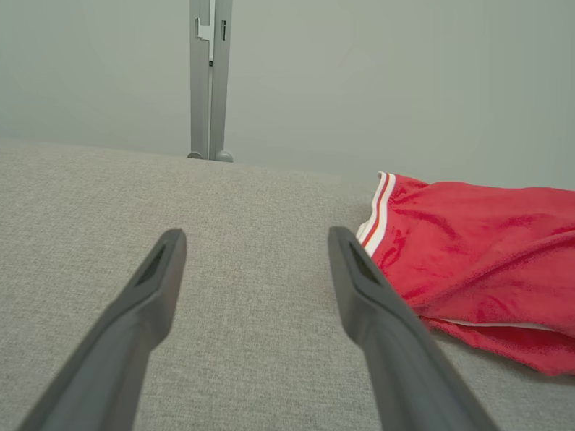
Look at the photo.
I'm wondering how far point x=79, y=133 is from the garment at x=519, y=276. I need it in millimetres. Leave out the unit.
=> 816
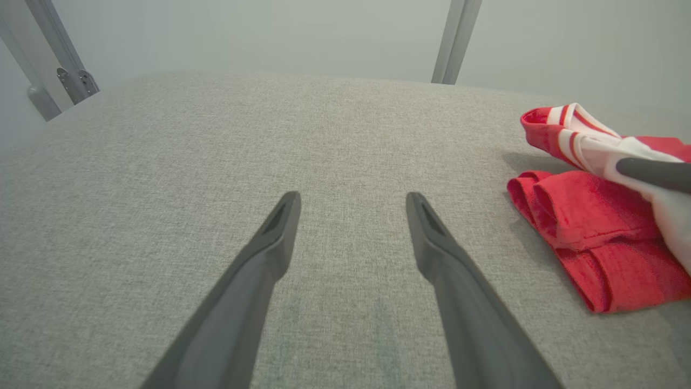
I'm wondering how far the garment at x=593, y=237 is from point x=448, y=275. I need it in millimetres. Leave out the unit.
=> 146
